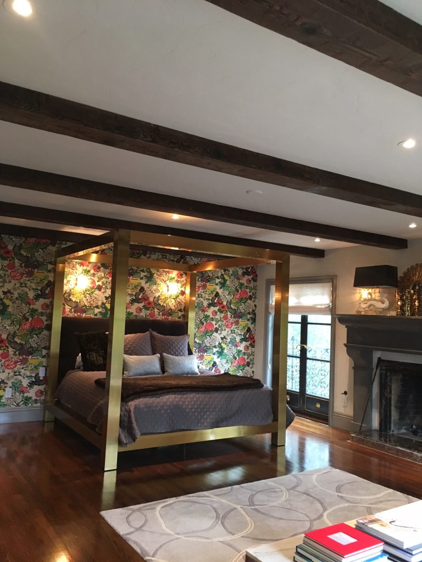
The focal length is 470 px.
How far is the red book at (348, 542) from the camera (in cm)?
194.9
